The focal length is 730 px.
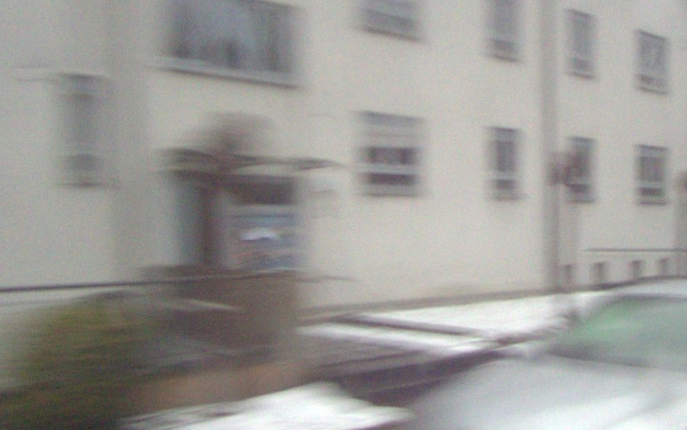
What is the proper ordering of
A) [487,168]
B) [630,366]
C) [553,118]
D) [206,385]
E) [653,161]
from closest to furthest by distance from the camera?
[630,366], [206,385], [487,168], [553,118], [653,161]

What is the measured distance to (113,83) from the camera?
35.2 ft

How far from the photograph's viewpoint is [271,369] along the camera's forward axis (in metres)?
7.21

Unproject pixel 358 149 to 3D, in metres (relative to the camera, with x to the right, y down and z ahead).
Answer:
(0.37, -1.33, 15.82)

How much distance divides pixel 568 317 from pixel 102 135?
25.2ft

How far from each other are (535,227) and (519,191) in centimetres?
86

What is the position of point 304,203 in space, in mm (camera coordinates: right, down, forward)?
(-602, -170, 12337)

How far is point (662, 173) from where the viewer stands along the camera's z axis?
18.2m

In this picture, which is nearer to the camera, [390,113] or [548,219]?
[390,113]

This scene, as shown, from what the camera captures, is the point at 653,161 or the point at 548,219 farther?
the point at 653,161

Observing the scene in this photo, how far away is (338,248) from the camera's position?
12.5 meters

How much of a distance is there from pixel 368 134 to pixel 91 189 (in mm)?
4684

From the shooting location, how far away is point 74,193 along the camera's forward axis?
1039 cm

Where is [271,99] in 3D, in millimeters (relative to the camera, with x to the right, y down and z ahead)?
(-1092, -1746, 12044)

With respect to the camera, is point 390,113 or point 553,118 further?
point 553,118

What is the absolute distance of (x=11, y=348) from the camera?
526cm

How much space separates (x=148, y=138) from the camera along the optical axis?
10.9 meters

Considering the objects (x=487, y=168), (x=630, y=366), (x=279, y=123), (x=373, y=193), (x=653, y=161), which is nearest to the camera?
(x=630, y=366)

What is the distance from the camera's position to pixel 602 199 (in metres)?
16.4

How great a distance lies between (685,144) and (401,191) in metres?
9.59

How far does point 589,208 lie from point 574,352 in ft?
41.1

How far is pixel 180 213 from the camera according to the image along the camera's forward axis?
13966mm

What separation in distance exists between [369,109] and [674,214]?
32.1 feet
